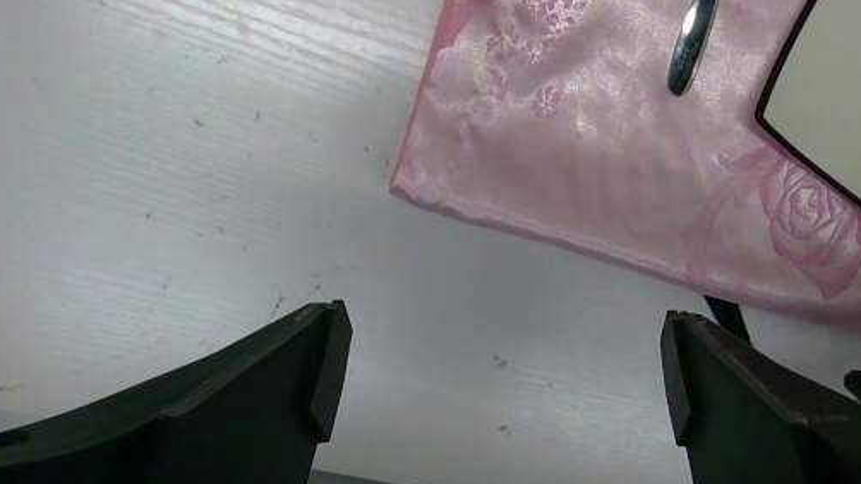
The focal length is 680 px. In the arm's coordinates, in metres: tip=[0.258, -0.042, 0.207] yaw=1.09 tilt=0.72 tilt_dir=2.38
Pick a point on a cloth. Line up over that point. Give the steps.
Cloth: at (549, 134)
Spot straight below the gripper: (428, 210)
Gap right in the picture: about 0.061 m
Gap up in the picture: about 0.036 m
Picture right, in the arm's axes = (cos(yaw), sin(yaw)) = (cos(1.09), sin(1.09)) = (0.462, 0.887)
Picture up, in the arm's axes = (-sin(yaw), cos(yaw)) = (-0.887, 0.462)
Move = gap right * picture right + gap up * picture up = 0.061 * (0.462, 0.887) + 0.036 * (-0.887, 0.462) = (-0.004, 0.071) m
New position = tip + move = (0.258, -0.042) + (-0.004, 0.071) = (0.254, 0.029) m
Distance to move = sqrt((-0.004)^2 + 0.071^2) = 0.071 m
Lined up before the move (within 0.02 m)? 0.071 >= 0.02, so no
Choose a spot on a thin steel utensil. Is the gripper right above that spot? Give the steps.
Thin steel utensil: at (705, 2)
Spot straight below the gripper: (428, 210)
Gap right in the picture: about 0.141 m
Gap up in the picture: about 0.103 m
Picture right, in the arm's axes = (cos(yaw), sin(yaw)) = (cos(1.09), sin(1.09)) = (0.462, 0.887)
Picture up, in the arm's axes = (-sin(yaw), cos(yaw)) = (-0.887, 0.462)
Move = gap right * picture right + gap up * picture up = 0.141 * (0.462, 0.887) + 0.103 * (-0.887, 0.462) = (-0.026, 0.173) m
New position = tip + move = (0.258, -0.042) + (-0.026, 0.173) = (0.232, 0.131) m
Distance to move = sqrt((-0.026)^2 + 0.173^2) = 0.175 m
Lined up (within 0.02 m)? 0.175 >= 0.02, so no
